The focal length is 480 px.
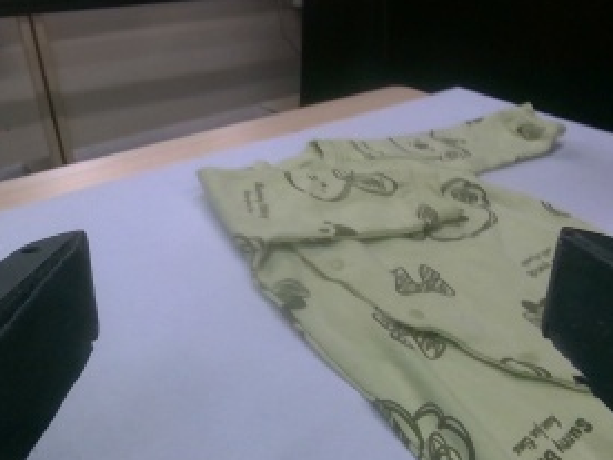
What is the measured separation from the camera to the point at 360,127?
0.533m

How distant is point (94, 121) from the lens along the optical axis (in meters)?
1.428

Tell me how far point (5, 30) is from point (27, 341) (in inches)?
55.90

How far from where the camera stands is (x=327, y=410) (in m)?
0.231

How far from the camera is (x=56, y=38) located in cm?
125.6

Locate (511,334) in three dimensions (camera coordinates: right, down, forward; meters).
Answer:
(0.110, 0.056, 0.270)

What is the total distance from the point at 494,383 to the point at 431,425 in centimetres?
4.4

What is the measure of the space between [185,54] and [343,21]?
0.517 meters

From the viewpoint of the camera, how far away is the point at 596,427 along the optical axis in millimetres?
224

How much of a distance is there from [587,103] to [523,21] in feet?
0.845

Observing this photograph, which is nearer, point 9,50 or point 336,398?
point 336,398

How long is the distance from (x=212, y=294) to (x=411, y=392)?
0.129 meters

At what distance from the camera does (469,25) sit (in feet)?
3.948

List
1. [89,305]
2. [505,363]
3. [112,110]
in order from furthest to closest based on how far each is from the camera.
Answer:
[112,110], [505,363], [89,305]

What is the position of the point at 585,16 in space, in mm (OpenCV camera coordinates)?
(527, -406, 937)

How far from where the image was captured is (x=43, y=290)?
73mm

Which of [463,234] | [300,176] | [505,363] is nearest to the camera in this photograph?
[505,363]

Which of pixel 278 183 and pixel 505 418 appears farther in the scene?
pixel 278 183

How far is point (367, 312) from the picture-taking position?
10.89 inches

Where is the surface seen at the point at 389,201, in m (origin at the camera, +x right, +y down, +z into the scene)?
(0.064, -0.023, 0.384)

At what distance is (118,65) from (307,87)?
57.8cm

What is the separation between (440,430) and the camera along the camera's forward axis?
0.219 m
